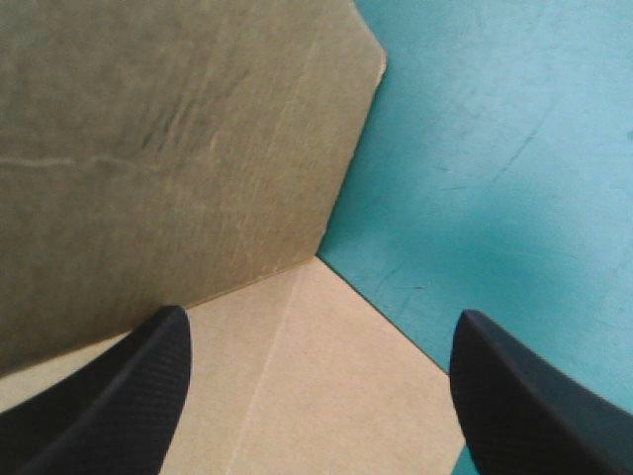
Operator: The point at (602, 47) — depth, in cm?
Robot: around 19.3 cm
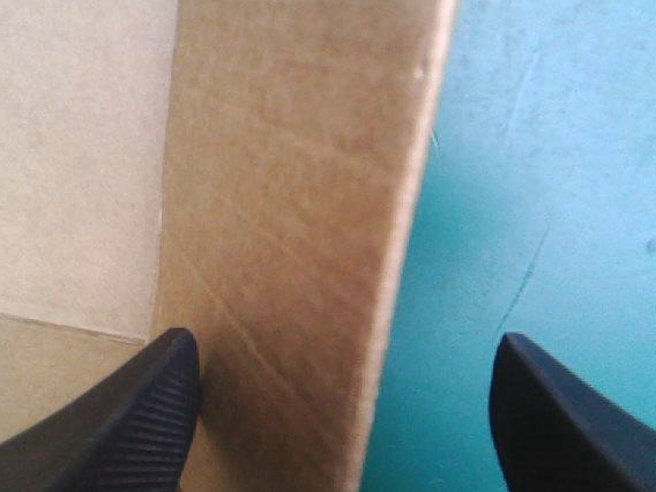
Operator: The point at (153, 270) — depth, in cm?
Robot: around 18.7 cm
